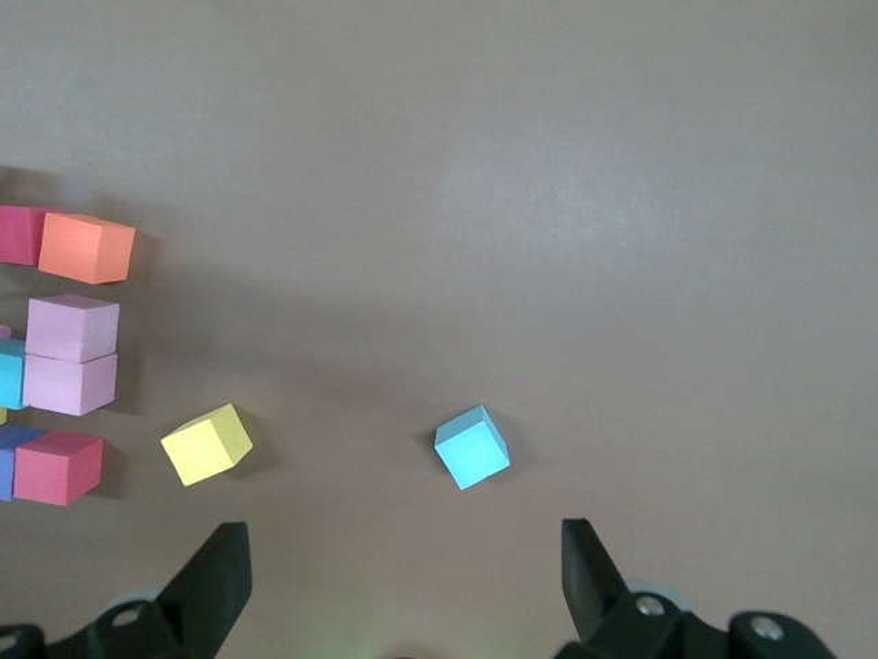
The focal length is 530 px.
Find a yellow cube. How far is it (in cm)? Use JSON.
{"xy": [206, 446], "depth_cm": 57.9}
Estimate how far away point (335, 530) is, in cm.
65.8
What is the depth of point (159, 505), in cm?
66.0
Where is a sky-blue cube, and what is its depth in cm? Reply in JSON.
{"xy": [471, 446], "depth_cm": 57.1}
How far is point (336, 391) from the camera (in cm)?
62.7
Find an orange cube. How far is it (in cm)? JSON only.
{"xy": [87, 247], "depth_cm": 54.4}
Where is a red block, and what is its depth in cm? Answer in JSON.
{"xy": [56, 466], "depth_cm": 58.9}
